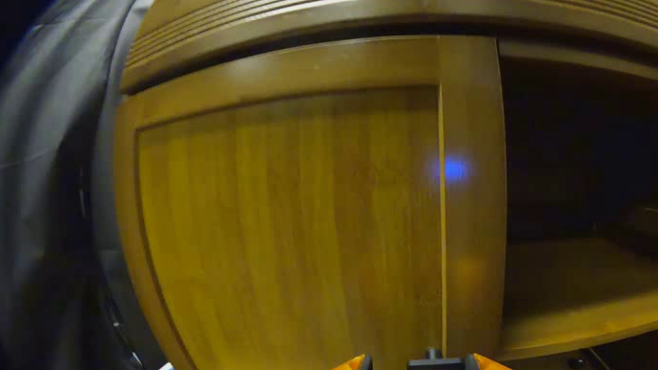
What is the Euclidean distance between point (603, 187) and point (219, 83)?
[A] 0.503 meters
[B] 0.241 meters
[A]
what depth is point (346, 323) at
[A] 0.267 meters
[B] 0.427 meters
[C] 0.104 meters
[D] 0.167 meters
[D]
Point (603, 187) closer than point (219, 83)?
[A] No
[B] Yes
[A]
